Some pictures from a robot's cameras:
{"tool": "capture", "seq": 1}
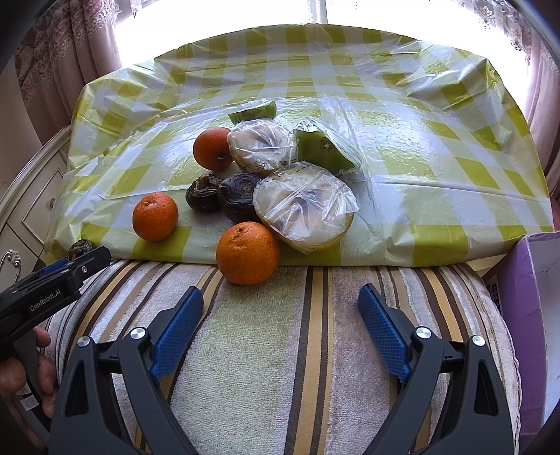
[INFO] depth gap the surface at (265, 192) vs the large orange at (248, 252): 2.2 cm.
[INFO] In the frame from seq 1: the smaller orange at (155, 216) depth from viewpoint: 14.1 cm.
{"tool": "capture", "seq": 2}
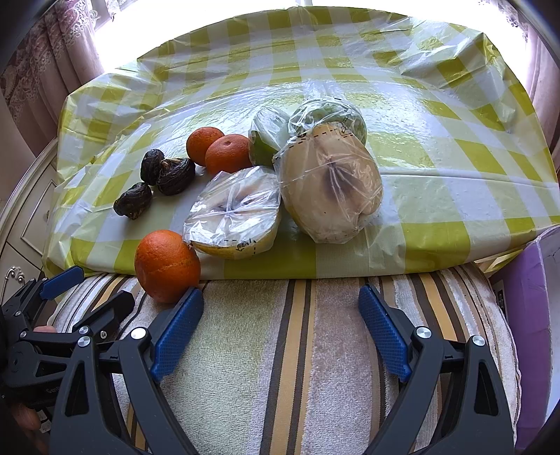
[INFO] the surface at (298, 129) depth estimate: 12.6 cm.
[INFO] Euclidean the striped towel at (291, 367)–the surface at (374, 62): 52.5 cm.
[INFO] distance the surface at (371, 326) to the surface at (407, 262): 5.1 cm.
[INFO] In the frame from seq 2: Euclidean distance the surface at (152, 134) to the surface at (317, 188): 33.0 cm.
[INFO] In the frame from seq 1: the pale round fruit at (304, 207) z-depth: 12.3 cm.
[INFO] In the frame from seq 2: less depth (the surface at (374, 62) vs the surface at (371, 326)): The surface at (371, 326).
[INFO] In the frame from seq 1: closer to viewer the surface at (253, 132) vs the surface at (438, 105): The surface at (253, 132).
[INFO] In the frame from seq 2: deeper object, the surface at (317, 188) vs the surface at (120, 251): The surface at (120, 251).
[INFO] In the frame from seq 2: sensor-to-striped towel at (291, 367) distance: 8.2 cm.
